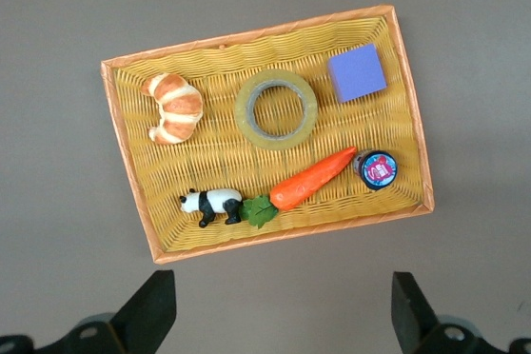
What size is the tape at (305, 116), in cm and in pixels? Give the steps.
True size ≈ 11.2 cm
Opposite edges: (234, 109), (317, 109)
Size in the image = 317 - 234 = 83 px
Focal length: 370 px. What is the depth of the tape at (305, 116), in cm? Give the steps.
Depth = focal length · true size / size in the image = 370 · 11.2 / 83 = 49.9 cm
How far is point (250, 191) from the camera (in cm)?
55.8
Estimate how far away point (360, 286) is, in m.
0.573
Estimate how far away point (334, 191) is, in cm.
55.3
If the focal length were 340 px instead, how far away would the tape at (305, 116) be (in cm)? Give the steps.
Depth = focal length · true size / size in the image = 340 · 11.2 / 83 = 45.9 cm
